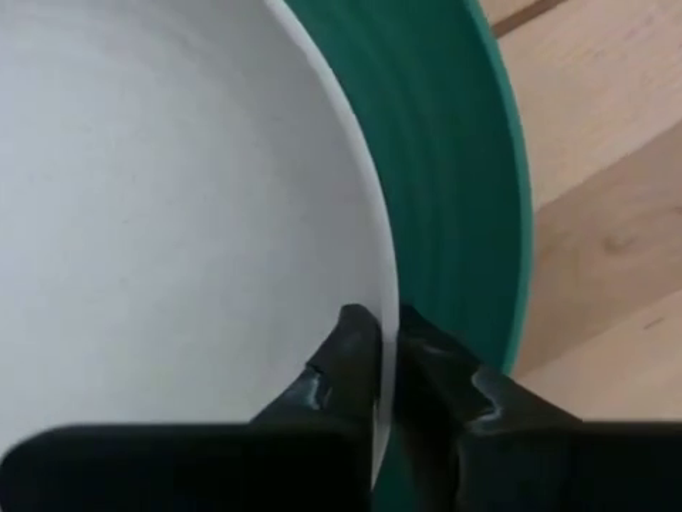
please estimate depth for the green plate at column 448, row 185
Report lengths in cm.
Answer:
12.8 centimeters.
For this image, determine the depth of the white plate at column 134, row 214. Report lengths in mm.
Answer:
146 millimeters.
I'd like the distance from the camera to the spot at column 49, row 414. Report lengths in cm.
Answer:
15.7 centimeters.
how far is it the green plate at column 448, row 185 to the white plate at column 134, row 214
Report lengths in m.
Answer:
0.098 meters.
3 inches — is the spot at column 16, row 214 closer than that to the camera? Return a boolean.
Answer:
False
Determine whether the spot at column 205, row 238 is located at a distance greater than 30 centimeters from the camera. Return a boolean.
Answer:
False
